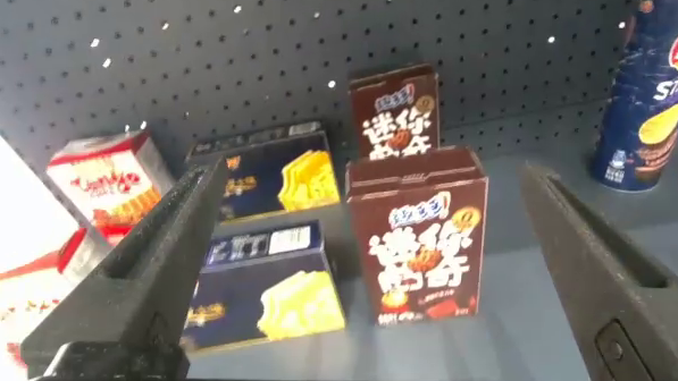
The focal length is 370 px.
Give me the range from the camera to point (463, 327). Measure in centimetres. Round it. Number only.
32

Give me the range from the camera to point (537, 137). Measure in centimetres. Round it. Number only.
49

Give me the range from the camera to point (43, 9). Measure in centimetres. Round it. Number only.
36

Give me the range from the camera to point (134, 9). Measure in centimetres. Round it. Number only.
36

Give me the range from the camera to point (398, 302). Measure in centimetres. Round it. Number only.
31

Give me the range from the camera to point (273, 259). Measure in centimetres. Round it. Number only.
28

